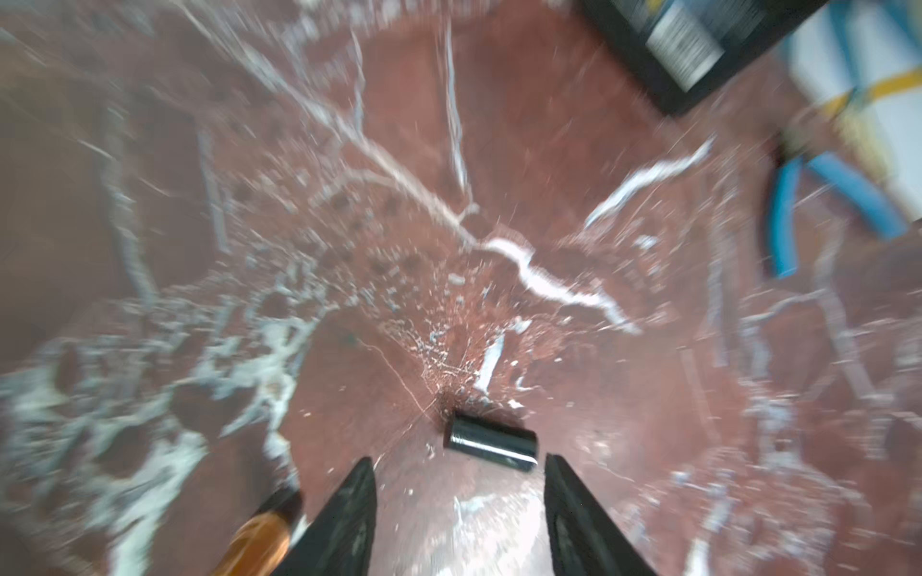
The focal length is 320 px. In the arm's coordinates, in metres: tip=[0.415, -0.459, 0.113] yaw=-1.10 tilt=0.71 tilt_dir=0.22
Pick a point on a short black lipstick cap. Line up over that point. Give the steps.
Short black lipstick cap: at (491, 443)
Where the gripper would land: (428, 420)
Offset right in the picture ≈ 0.033 m
Offset up in the picture ≈ -0.011 m
Picture right, in the arm's axes = (cos(yaw), sin(yaw)) = (cos(-1.10), sin(-1.10)) = (0.454, -0.891)
Picture up, in the arm's axes = (-sin(yaw), cos(yaw)) = (0.891, 0.454)
Move = offset right × picture right + offset up × picture up = 0.033 × (0.454, -0.891) + (-0.011) × (0.891, 0.454) = (0.005, -0.034) m
Target = tip + move = (0.415, -0.459) + (0.005, -0.034) = (0.420, -0.493) m
Length of the move = √(0.005² + (-0.034)²) = 0.034 m
Already lined up (within 0.02 m)? 0.034 ≥ 0.02, so no
